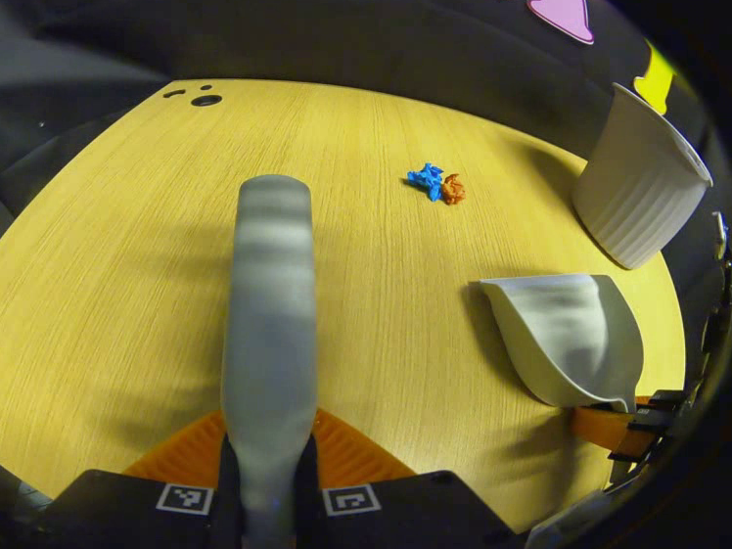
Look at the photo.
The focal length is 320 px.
<question>Guess how far the spot at pixel 436,325 is from the lens. [centimetres]</question>
<answer>25.0 cm</answer>
<question>Is the spot at pixel 396,355 further away from the camera than the spot at pixel 516,236?</question>
<answer>No</answer>
<question>Between the spot at pixel 255,378 and the spot at pixel 102,336, how much farther out is the latter? [centimetres]</question>
<answer>6.1 cm</answer>
<question>If I drew a straight line from the spot at pixel 255,378 to the spot at pixel 102,336, how long would it be? [centimetres]</question>
<answer>16.3 cm</answer>
<question>I'd like the distance from the camera to the spot at pixel 491,188. [centimetres]</question>
<answer>39.8 cm</answer>
<question>Camera-to-spot at pixel 162,193 range? [centimetres]</question>
<answer>26.3 cm</answer>
